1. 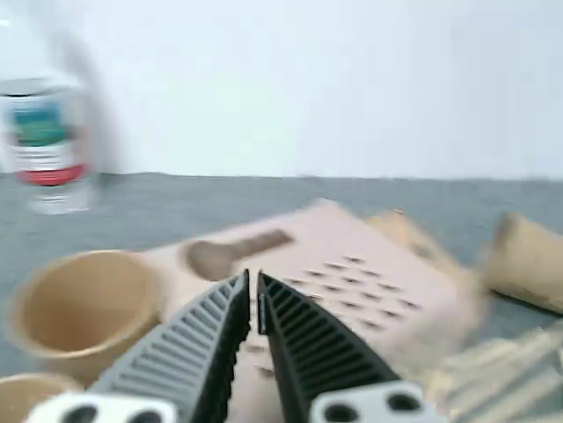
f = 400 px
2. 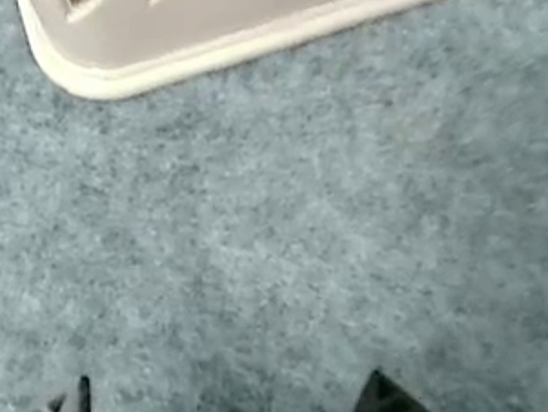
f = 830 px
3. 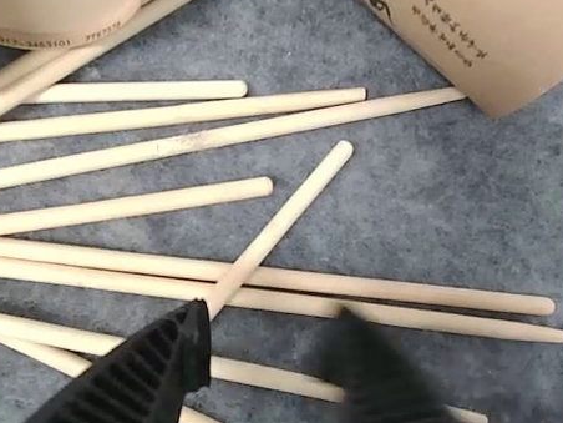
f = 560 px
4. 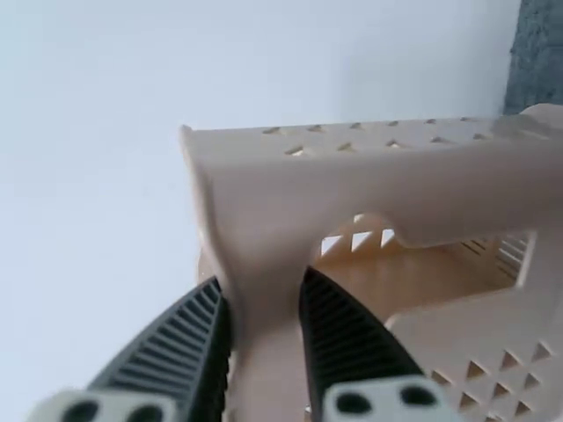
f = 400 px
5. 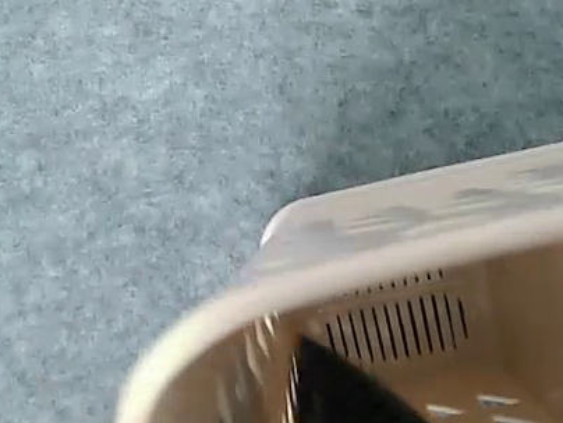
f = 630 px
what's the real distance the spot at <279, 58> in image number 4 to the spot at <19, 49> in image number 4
17.6 centimeters.

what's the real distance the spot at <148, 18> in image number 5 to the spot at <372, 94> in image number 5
7.8 centimeters.

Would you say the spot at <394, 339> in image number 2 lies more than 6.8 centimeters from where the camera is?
Yep.

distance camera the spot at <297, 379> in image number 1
8.4 centimeters.

